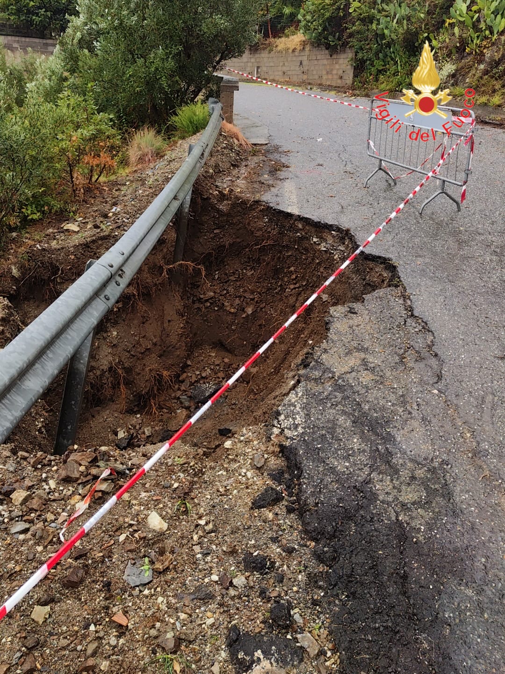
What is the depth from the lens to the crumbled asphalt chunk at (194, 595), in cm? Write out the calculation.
Edge pixels: (177, 596), (214, 595)
Actual span across the line of sight ≈ 16.6 cm
Span in the image = √((214 − 177)² + (596 − 595)²) = 37 px
Focal length ≈ 490 px
Distance from the camera = focal length × actual span / span in the image = 490 × 16.6 / 37 = 219.8 cm
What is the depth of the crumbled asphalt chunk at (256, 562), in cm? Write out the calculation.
Edge pixels: (242, 559), (274, 564)
Actual span across the line of sight ≈ 15.6 cm
Span in the image = √((274 − 242)² + (564 − 559)²) = 32 px
Distance from the camera = focal length × actual span / span in the image = 490 × 15.6 / 32 = 238.9 cm
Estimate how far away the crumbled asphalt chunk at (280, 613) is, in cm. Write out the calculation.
Edge pixels: (281, 600), (281, 629)
Actual span across the line of sight ≈ 12.3 cm
Span in the image = 629 − 600 = 29 px
Distance from the camera = focal length × actual span / span in the image = 490 × 12.3 / 29 = 207.8 cm
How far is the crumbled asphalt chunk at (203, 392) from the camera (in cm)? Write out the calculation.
Edge pixels: (191, 388), (220, 387)
Actual span across the line of sight ≈ 32.0 cm
Span in the image = √((220 − 191)² + (388 − 387)²) = 29 px
Distance from the camera = focal length × actual span / span in the image = 490 × 32.0 / 29 = 540.7 cm
